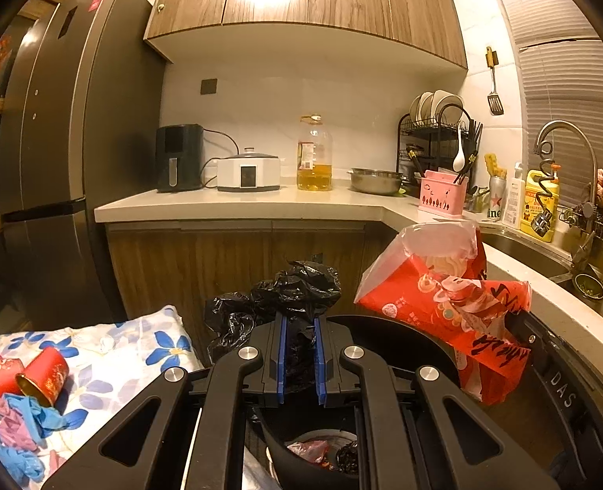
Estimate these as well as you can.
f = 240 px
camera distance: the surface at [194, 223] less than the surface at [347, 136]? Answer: yes
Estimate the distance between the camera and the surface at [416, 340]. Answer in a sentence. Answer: The distance between the lens and the surface at [416, 340] is 276 millimetres.
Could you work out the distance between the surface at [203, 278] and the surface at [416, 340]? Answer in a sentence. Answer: The real-world distance between the surface at [203, 278] and the surface at [416, 340] is approximately 674 millimetres.
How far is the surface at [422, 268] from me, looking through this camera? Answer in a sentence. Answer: Measured from the camera, the surface at [422, 268] is 98 millimetres away.
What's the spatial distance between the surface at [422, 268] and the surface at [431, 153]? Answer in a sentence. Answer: The straight-line distance between the surface at [422, 268] and the surface at [431, 153] is 1388 millimetres.
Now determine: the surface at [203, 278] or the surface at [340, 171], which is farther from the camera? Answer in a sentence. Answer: Seen from the camera, of the surface at [203, 278] and the surface at [340, 171] the further one is the surface at [340, 171].
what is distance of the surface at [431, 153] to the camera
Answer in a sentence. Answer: The camera sees the surface at [431, 153] at a depth of 1179 millimetres.
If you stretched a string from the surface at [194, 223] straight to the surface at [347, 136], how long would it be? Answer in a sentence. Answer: The surface at [194, 223] and the surface at [347, 136] are 903 millimetres apart.
